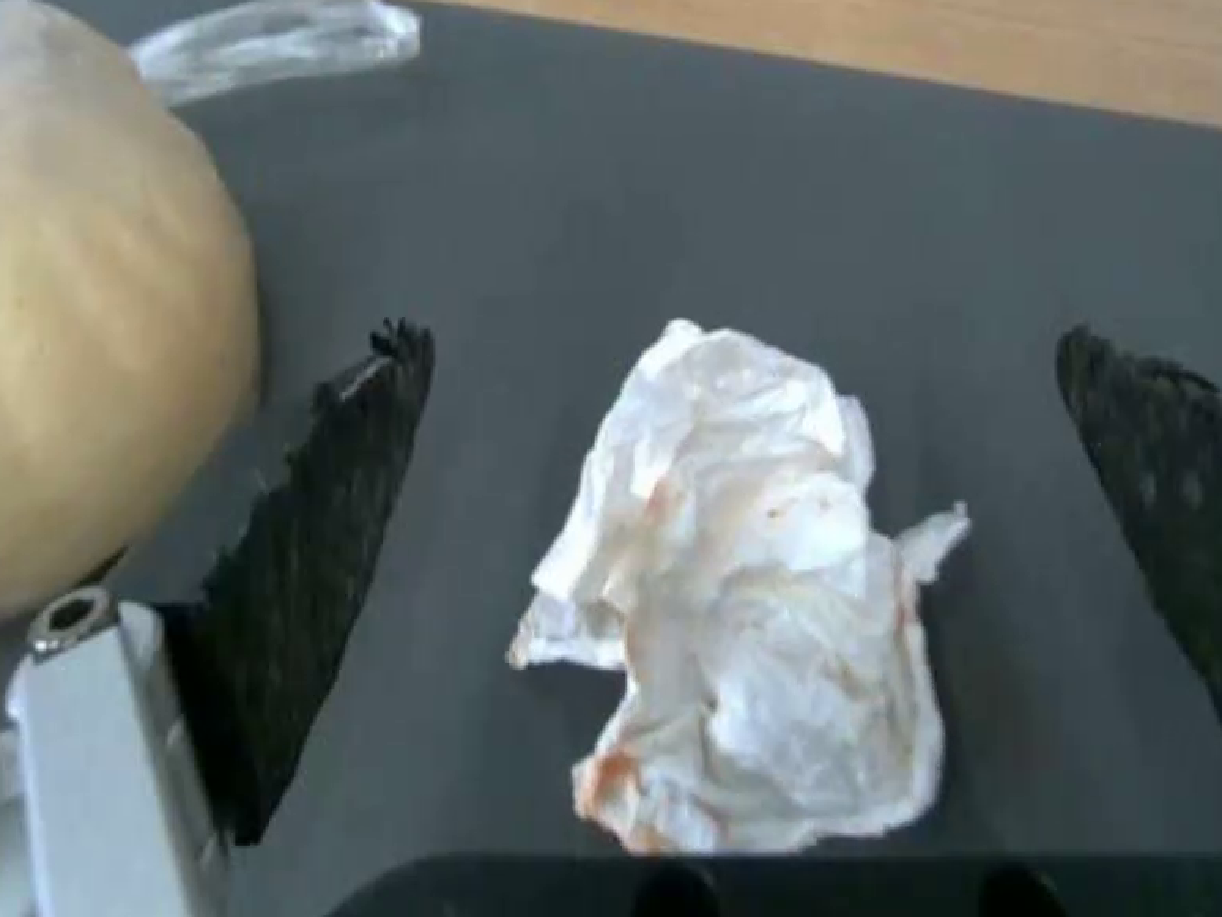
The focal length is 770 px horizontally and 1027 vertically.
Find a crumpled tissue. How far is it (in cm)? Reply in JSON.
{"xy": [748, 590], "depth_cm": 11.1}
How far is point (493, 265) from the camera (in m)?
0.172
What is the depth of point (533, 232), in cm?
17.9
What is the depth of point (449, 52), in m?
0.211
